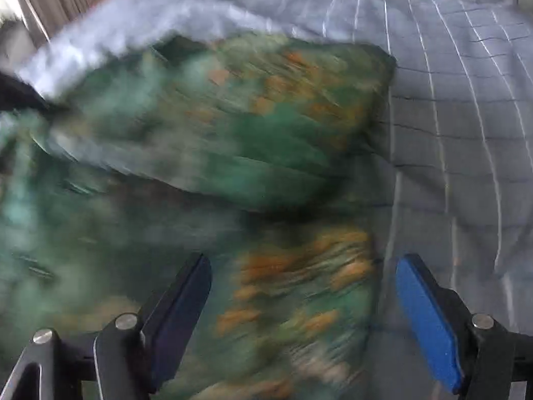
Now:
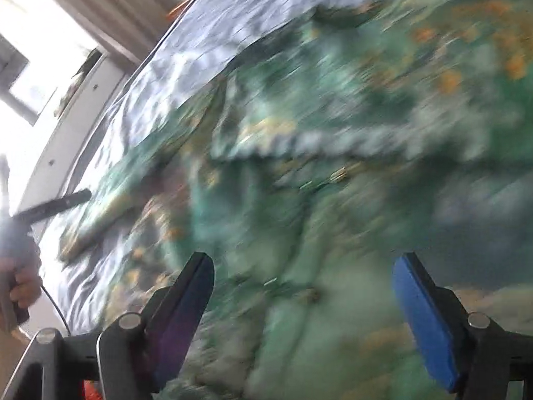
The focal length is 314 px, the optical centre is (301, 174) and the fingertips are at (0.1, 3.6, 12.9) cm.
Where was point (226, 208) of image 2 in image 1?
[31, 195]
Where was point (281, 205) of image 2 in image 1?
[61, 200]
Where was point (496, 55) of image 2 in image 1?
[253, 97]
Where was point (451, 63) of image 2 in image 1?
[216, 101]
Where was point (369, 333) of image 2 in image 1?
[60, 315]
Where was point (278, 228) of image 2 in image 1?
[48, 219]
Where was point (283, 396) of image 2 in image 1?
[11, 350]
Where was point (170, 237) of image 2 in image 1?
out of view
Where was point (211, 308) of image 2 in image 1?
out of view
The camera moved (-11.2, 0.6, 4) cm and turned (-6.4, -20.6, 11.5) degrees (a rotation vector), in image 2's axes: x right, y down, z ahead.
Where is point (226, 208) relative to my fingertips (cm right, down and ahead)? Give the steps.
In image 1: (31, 195)
Lens distortion: too large to triangulate
Depth by eye: about 30.1 cm
Right of the camera: about -7.4 cm
Down from the camera: about 3.4 cm
Offset = (right, down, depth) - fingertips = (-7.4, 3.4, 30.1) - (0.1, 3.6, 12.9) = (-7.5, -0.2, 17.2) cm
If I closed now, would that point be between the fingertips? no
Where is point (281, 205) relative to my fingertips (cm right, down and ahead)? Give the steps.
In image 1: (61, 200)
Lens distortion: too large to triangulate
Depth by eye: about 27.7 cm
Right of the camera = (x - centre x) * depth / focal length = (281 - 301) * 27.7 / 314 = -1.8 cm
Down from the camera = (y - centre y) * depth / focal length = (205 - 174) * 27.7 / 314 = 2.7 cm
Offset = (right, down, depth) - fingertips = (-1.8, 2.7, 27.7) - (0.1, 3.6, 12.9) = (-1.9, -0.9, 14.8) cm
If I closed now, would that point be between the fingertips? no
